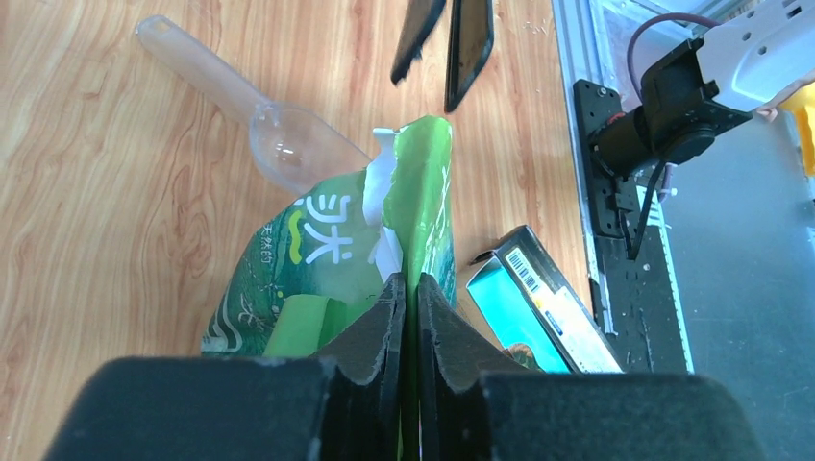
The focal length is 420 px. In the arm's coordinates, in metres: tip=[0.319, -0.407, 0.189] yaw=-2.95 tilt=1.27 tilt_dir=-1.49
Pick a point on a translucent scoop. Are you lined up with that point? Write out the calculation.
Translucent scoop: pixel (304, 153)
Where the gripper would land if lowered vertically: (326, 336)
Error right in the picture: about -0.033 m
Error up in the picture: about 0.137 m
Picture right, in the arm's axes = (cos(yaw), sin(yaw)) = (cos(-2.95), sin(-2.95)) = (-0.982, -0.190)
Picture up, in the arm's axes = (-sin(yaw), cos(yaw)) = (0.190, -0.982)
Move = error right * picture right + error up * picture up = -0.033 * (-0.982, -0.190) + 0.137 * (0.190, -0.982) = (0.058, -0.128) m
Goal = tip + move = (0.319, -0.407) + (0.058, -0.128) = (0.377, -0.535) m
Distance to move = sqrt(0.058^2 + (-0.128)^2) = 0.141 m
Lined up (within 0.02 m)? 0.141 >= 0.02, so no
